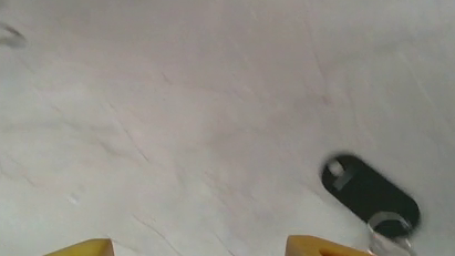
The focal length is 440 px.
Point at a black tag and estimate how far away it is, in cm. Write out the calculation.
Position in the image: (354, 184)
Edge pixels: (356, 214), (383, 177)
Size in the image = sqrt((383 - 356)^2 + (214 - 177)^2) = 46 px
Actual size: about 2.1 cm
Depth = focal length * actual size / size in the image = 440 * 2.1 / 46 = 20.1 cm
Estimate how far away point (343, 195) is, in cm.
20.4
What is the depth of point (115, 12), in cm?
30.3
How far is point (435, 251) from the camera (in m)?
0.185
